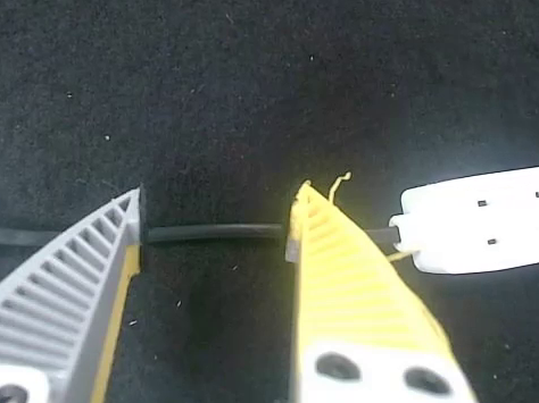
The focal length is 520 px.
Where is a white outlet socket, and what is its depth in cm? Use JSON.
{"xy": [488, 227], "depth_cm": 16.3}
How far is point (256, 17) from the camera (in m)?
0.198
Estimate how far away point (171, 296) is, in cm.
16.2
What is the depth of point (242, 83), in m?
0.188
